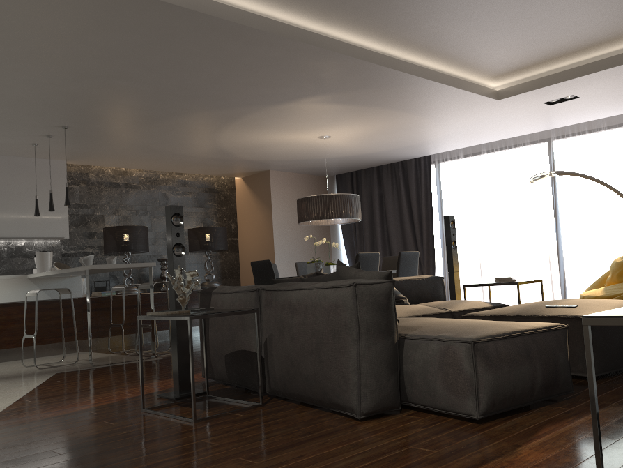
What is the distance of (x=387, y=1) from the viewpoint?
444 cm

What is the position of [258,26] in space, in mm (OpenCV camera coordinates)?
(-367, -1475, 4401)

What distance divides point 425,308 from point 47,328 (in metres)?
5.07

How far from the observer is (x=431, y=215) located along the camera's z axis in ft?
31.8

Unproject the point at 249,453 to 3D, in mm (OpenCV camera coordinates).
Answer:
(-260, 920, 2610)

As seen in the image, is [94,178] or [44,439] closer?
[44,439]

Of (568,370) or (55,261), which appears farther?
(55,261)

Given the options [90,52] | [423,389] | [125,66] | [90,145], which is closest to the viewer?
[423,389]

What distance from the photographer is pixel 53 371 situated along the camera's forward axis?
20.1 ft

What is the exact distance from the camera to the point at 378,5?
4.51m

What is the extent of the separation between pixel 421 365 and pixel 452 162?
7039mm

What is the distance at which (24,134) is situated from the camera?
6976 mm

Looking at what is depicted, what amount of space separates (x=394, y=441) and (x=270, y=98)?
4.19 meters

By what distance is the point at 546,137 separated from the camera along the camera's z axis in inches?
335

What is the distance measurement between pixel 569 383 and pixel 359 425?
1.11 meters

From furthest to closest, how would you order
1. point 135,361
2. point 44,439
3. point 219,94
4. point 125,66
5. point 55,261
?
point 55,261, point 135,361, point 219,94, point 125,66, point 44,439

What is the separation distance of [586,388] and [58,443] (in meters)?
2.76

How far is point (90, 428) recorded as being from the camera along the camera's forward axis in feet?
11.1

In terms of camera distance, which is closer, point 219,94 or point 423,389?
point 423,389

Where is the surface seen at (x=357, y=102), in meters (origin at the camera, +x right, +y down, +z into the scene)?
(0.49, -1.36, 6.33)

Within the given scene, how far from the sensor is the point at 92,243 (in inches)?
351

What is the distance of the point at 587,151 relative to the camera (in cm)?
808

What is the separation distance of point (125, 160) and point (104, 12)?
474 cm
